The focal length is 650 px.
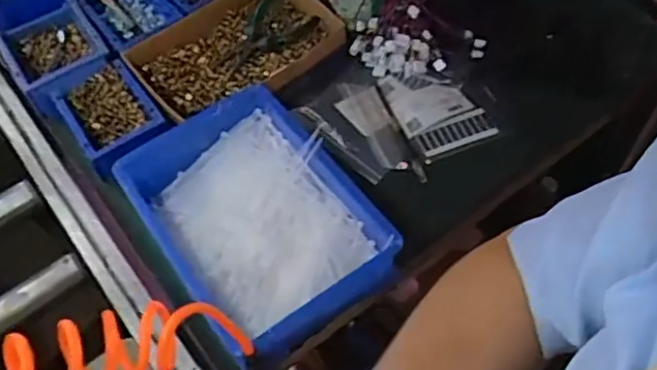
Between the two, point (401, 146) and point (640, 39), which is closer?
point (401, 146)

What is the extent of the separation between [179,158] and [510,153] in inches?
16.66

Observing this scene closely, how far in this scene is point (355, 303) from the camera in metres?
0.716

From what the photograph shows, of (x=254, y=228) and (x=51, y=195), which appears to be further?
(x=51, y=195)

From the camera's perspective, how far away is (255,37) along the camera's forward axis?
927mm

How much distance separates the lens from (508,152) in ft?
2.792

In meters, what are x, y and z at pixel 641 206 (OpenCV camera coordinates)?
(0.140, 0.009, 0.288)

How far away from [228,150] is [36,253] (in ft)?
1.838

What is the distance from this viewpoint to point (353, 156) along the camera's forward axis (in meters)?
0.827

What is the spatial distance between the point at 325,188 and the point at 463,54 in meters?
0.330

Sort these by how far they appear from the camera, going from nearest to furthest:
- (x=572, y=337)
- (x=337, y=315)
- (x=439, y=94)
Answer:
(x=572, y=337) → (x=337, y=315) → (x=439, y=94)

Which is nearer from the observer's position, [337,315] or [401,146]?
[337,315]

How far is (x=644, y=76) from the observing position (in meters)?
0.935

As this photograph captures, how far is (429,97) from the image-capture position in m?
0.899

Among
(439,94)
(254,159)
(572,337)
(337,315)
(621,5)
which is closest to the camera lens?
(572,337)

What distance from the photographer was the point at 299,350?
27.71 inches

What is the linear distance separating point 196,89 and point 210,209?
0.211 m

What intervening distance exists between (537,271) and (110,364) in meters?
0.331

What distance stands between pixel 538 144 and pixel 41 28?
739 millimetres

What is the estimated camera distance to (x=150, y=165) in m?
0.778

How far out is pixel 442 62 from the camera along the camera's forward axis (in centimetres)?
91.7

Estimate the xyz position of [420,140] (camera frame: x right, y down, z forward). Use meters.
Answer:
(0.121, -0.059, 0.858)

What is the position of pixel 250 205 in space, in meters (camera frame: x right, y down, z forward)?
(-0.090, 0.023, 0.760)
